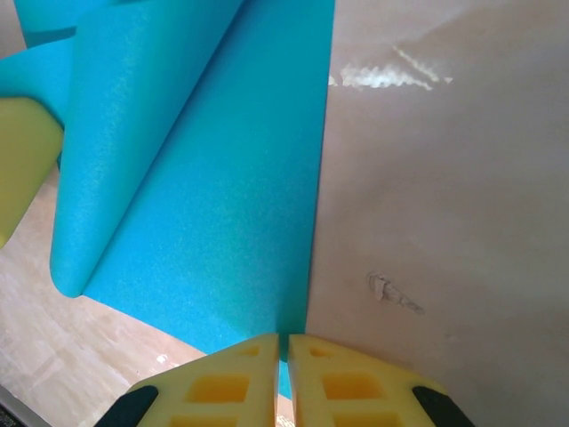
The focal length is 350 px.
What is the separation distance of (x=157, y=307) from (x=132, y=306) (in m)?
0.015

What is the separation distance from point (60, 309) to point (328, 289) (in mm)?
149

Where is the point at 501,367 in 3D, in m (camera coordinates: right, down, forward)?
(0.040, 0.028, 0.064)

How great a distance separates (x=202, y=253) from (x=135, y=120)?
3.8 centimetres

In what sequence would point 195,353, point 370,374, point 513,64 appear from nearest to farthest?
point 513,64
point 370,374
point 195,353

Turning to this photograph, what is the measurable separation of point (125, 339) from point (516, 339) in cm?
13.5

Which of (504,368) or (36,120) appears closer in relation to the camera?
(504,368)

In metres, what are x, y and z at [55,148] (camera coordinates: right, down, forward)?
(-0.062, -0.019, 0.093)

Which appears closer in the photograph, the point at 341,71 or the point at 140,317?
the point at 341,71

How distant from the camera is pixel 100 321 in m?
0.147

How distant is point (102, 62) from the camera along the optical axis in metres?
0.065

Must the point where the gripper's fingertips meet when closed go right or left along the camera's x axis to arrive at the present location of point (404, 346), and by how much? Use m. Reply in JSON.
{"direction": "right", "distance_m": 0.024}

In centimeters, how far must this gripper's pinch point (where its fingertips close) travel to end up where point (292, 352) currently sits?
1.1

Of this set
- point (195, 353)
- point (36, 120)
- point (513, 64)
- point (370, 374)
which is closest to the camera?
point (513, 64)

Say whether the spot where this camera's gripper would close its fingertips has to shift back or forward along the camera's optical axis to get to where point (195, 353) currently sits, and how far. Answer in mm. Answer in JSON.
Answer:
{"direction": "forward", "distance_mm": 23}

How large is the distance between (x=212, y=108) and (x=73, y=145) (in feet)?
0.121

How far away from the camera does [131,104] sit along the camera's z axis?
0.069m

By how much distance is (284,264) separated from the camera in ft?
0.265

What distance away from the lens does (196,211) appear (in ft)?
0.292

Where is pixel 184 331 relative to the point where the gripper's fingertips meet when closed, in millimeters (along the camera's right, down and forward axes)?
(-33, 1, 19)

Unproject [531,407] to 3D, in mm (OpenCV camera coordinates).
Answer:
(45, 35, 64)

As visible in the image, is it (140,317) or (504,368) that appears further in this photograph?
(140,317)

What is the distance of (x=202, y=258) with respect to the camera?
94 mm

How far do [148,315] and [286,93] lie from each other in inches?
3.66

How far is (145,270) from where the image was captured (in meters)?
0.111

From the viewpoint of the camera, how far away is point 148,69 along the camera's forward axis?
0.211 feet

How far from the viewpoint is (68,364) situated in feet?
0.614
